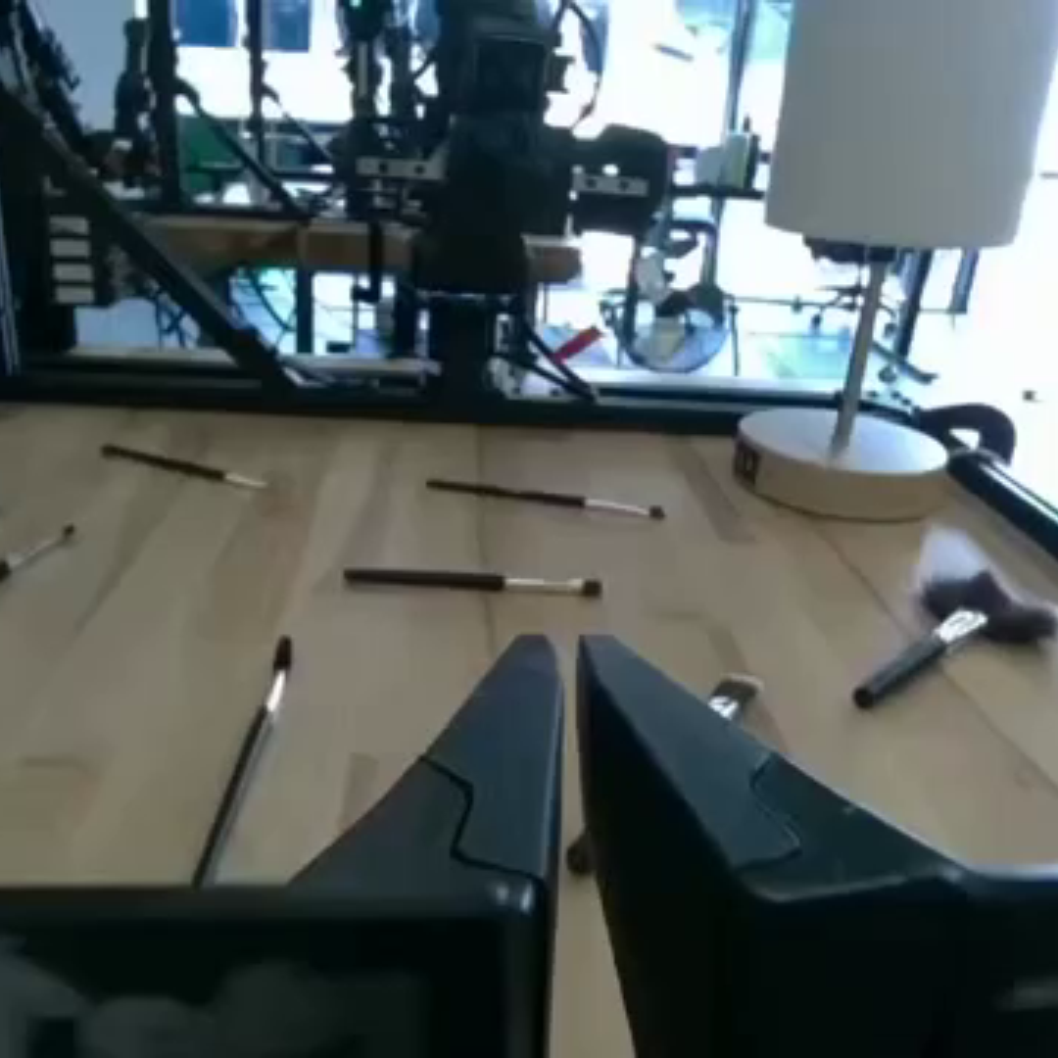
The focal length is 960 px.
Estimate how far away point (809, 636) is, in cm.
47.0
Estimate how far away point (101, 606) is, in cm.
45.6
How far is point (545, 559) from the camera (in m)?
0.532
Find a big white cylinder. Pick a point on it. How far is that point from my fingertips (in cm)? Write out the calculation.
Where the fingertips would meet: at (584, 683), depth ~ 10.9 cm
Big white cylinder: at (918, 74), depth ~ 51.5 cm
Ahead = object depth - fingertip depth = 51.5 - 10.9 = 40.6 cm
Right of the fingertips ~ 22.1 cm
Down from the fingertips ~ -26.1 cm
Total distance = sqrt(ahead**2 + right**2 + down**2) = sqrt(40.6**2 + 22.1**2 + (-26.1)**2) = 53.1 cm
